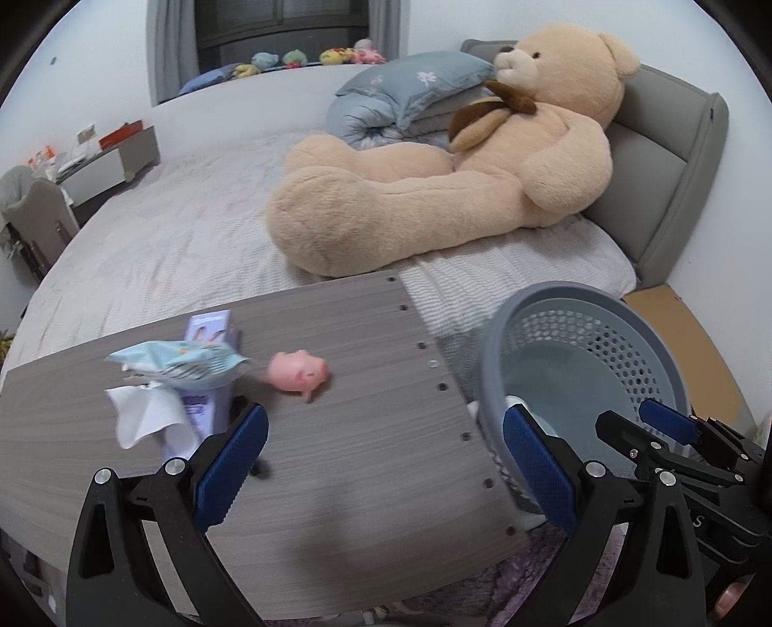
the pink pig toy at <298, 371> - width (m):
0.045
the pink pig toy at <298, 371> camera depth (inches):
8.5
